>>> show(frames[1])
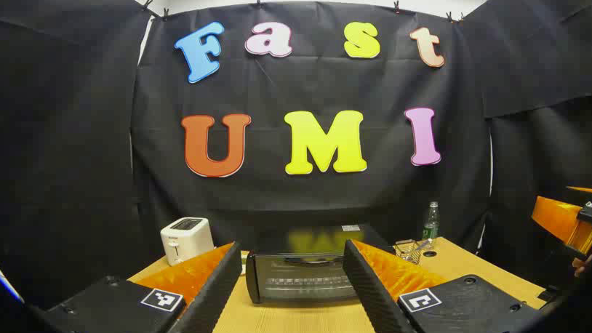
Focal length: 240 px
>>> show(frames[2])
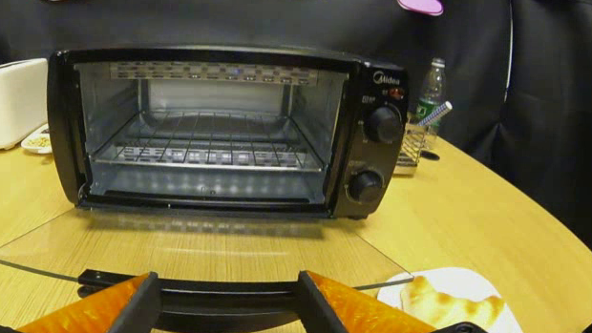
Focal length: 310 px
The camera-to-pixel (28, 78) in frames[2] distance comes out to 37 centimeters.
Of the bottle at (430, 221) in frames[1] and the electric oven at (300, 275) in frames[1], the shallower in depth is the electric oven.
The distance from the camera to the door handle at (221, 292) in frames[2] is 14 centimeters.
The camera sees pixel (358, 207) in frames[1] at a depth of 89 centimeters.
